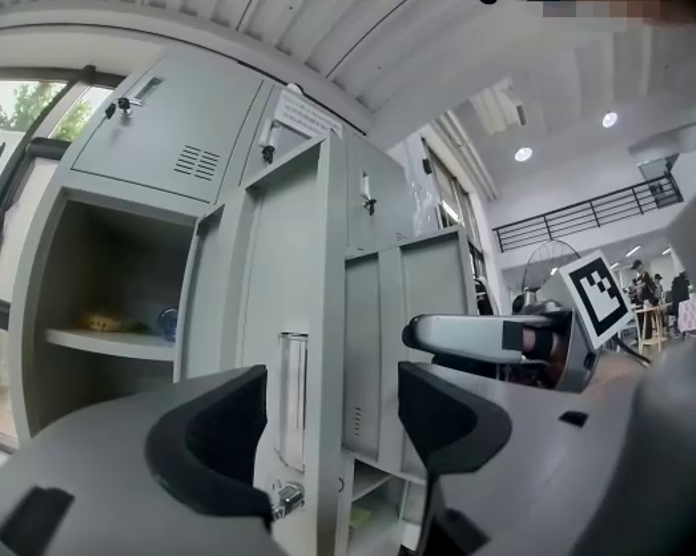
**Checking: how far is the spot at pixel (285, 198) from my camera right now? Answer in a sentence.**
The spot at pixel (285, 198) appears at a camera distance of 6.5 inches.

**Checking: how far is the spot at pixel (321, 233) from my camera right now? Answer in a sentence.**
The spot at pixel (321, 233) appears at a camera distance of 4.7 inches.

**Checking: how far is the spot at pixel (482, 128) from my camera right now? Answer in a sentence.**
The spot at pixel (482, 128) appears at a camera distance of 137.6 inches.

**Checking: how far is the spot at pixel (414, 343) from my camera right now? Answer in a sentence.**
The spot at pixel (414, 343) appears at a camera distance of 5.6 inches.

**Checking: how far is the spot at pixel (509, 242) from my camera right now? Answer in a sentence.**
The spot at pixel (509, 242) appears at a camera distance of 194.2 inches.

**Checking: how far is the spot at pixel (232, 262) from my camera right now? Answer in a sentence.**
The spot at pixel (232, 262) appears at a camera distance of 6.7 inches.

